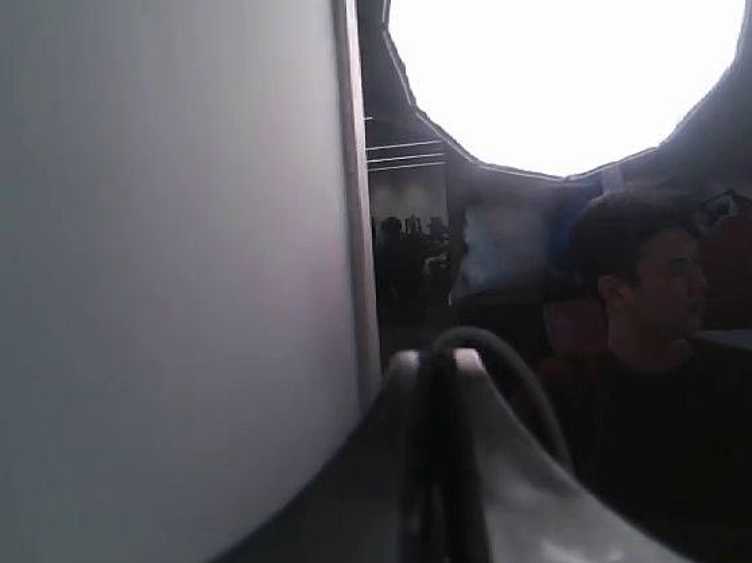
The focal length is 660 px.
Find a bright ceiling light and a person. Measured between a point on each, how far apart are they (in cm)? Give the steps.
Bright ceiling light: at (565, 35), depth ≈ 158.8 cm
Person: at (646, 333), depth ≈ 125.8 cm
Difference across the image ≈ 66.0 cm
Depth difference = 158.8 - 125.8 = 33.0 cm
Straight-line distance = √(difference across the image² + depth difference²) = √(66.0² + 33.0²) = 73.8 cm
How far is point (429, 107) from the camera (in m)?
1.762
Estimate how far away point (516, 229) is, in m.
4.091
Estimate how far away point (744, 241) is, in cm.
370.8
